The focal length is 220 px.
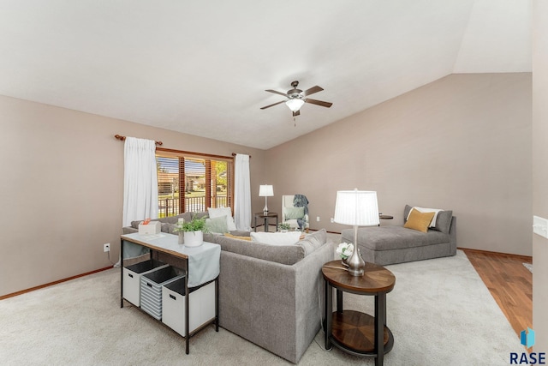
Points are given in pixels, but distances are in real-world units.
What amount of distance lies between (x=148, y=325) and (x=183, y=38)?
2.84m

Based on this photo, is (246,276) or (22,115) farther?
(22,115)

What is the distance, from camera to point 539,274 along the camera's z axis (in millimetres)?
1490

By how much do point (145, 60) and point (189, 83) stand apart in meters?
0.65

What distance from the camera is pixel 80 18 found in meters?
1.80

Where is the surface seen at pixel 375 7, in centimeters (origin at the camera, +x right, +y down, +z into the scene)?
(107, -185, 232)

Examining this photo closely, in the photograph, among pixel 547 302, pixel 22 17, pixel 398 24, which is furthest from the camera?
pixel 398 24

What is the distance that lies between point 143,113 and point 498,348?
16.3 ft

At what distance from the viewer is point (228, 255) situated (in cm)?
199

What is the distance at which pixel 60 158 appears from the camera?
119 inches

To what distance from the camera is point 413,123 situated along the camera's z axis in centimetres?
476

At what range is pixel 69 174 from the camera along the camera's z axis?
310 centimetres

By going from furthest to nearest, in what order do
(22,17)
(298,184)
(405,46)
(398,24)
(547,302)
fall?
1. (298,184)
2. (405,46)
3. (398,24)
4. (22,17)
5. (547,302)

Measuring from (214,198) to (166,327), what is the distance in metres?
3.68

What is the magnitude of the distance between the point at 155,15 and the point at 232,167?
412 centimetres

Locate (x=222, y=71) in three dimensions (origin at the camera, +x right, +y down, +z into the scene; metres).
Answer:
(-0.68, -1.45, 2.88)

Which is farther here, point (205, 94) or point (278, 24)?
point (205, 94)

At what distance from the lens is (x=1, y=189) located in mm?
2596

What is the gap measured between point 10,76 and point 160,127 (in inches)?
75.8

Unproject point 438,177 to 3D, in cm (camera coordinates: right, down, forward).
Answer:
(339, -11, 454)

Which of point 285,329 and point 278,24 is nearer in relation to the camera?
point 285,329

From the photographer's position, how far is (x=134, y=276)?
7.40ft

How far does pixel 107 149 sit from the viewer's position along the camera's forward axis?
346cm
